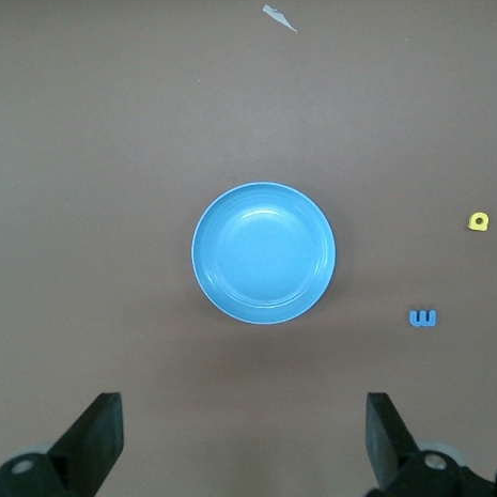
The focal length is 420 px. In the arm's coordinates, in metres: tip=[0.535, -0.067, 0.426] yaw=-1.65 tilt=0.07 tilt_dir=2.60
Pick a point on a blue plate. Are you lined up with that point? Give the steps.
Blue plate: at (262, 241)
Going straight down, the gripper lands at: (274, 243)
Error right in the picture ≈ -0.017 m
Error up in the picture ≈ 0.004 m
Picture right, in the arm's axes = (cos(yaw), sin(yaw)) = (cos(-1.65), sin(-1.65)) = (-0.079, -0.997)
Picture up, in the arm's axes = (-sin(yaw), cos(yaw)) = (0.997, -0.079)
Move = error right * picture right + error up * picture up = -0.017 * (-0.079, -0.997) + 0.004 * (0.997, -0.079) = (0.005, 0.017) m
Target = tip + move = (0.535, -0.067) + (0.005, 0.017) = (0.540, -0.050) m
Distance to move = sqrt(0.005^2 + 0.017^2) = 0.018 m
Lined up (within 0.02 m)? 0.018 < 0.02, so yes
